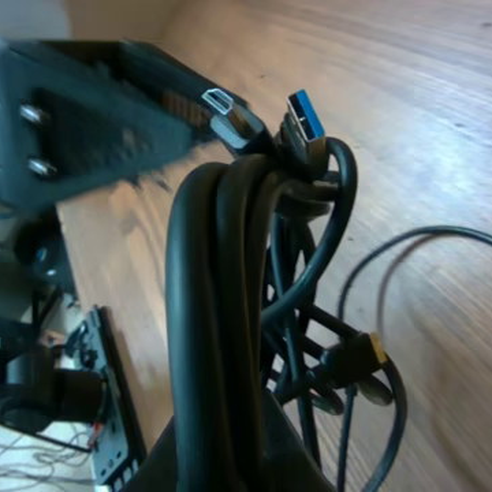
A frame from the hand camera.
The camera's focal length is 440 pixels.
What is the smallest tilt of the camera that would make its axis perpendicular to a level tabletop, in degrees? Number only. 48
